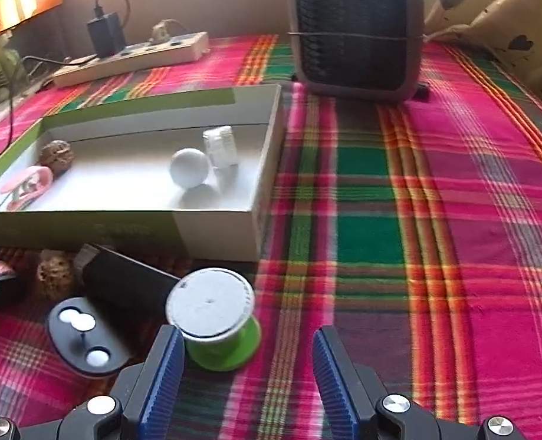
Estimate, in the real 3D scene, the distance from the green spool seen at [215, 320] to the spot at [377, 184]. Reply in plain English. The spot at [377, 184] lies at a distance from the green spool seen at [215, 320] of about 14.4 cm.
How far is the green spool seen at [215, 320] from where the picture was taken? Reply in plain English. The camera is separated from the green spool seen at [215, 320] by 12.7 cm.
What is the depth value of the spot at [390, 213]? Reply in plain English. From where the picture was taken, the spot at [390, 213] is about 20.4 cm away.
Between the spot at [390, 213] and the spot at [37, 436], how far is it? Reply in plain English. Measured point to point, the spot at [37, 436] and the spot at [390, 213] are 19.7 cm apart.
